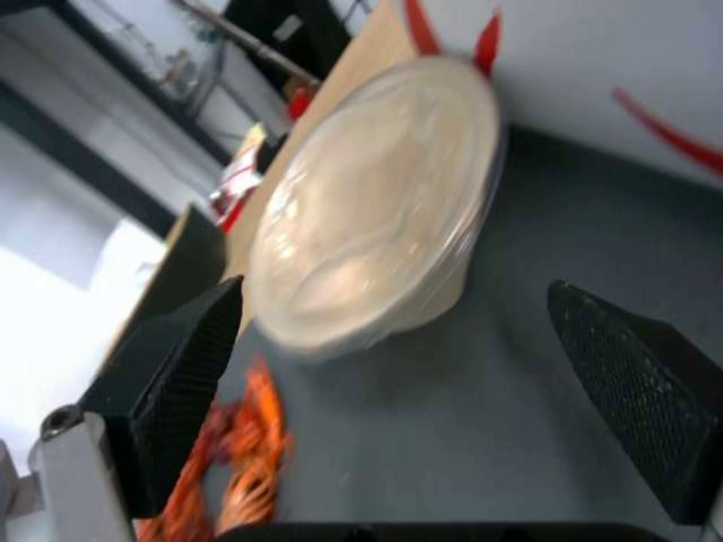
Q1. Give the depth of the surface at <234, 116> relative to the camera.
Options: 249 cm | 152 cm
A1. 152 cm

Q2. Give the depth of the surface at <1, 360> relative to the camera.
Options: 107 cm | 28 cm | 55 cm
A2. 55 cm

Q3. Give the depth of the surface at <395, 173> relative to the camera.
Options: 20 cm | 3 cm | 11 cm | 6 cm
A3. 20 cm

Q4. Give the depth of the surface at <637, 331> relative to the camera.
Options: 9 cm | 17 cm
A4. 9 cm

Q5. Give the depth of the surface at <148, 92> relative to the camera.
Options: 27 cm | 104 cm | 66 cm | 43 cm
A5. 104 cm

Q6. Give the depth of the surface at <659, 305> relative to the camera.
Options: 14 cm | 6 cm
A6. 14 cm

Q7. how far away is the surface at <382, 449> from the surface at <1, 360>
Options: 66 cm | 117 cm | 37 cm
A7. 66 cm

Q8. Checking: how far is the surface at <382, 449> from my camera right now?
Options: 62 cm | 21 cm | 106 cm | 36 cm
A8. 21 cm

